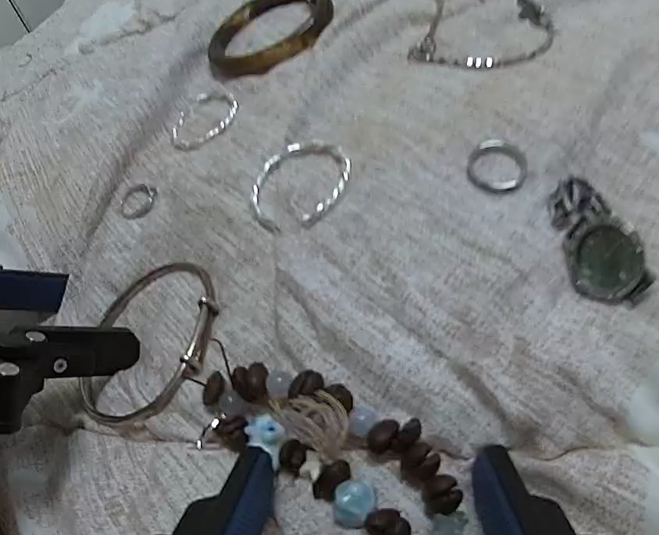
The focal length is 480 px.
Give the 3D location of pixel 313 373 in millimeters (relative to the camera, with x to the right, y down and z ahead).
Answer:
(-5, 29, 129)

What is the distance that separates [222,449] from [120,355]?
0.055m

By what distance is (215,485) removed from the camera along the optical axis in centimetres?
11.7

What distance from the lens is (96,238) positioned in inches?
7.93

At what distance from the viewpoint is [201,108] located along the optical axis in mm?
236

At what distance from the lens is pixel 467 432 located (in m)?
0.108

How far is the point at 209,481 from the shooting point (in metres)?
0.119

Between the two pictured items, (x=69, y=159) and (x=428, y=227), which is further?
(x=69, y=159)

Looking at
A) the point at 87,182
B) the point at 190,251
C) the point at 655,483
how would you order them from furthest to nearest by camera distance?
1. the point at 87,182
2. the point at 190,251
3. the point at 655,483

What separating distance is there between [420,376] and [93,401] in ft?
0.375

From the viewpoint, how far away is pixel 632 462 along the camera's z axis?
88 mm

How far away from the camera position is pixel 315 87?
0.674 feet

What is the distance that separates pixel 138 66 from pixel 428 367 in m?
0.284

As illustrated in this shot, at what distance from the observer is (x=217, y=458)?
0.124 metres

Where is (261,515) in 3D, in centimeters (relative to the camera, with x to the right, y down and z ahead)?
(-1.6, 5.4, 9.5)

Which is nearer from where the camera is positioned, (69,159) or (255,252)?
(255,252)
